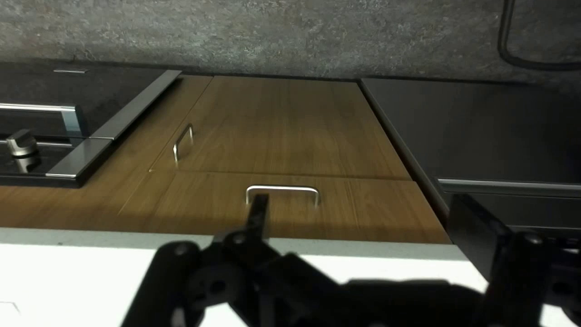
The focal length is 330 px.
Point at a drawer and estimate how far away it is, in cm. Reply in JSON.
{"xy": [184, 202], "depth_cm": 48.4}
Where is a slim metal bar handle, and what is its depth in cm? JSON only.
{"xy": [188, 128], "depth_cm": 66.8}
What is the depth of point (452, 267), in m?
0.40
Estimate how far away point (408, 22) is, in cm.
102.5
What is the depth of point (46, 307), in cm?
43.8
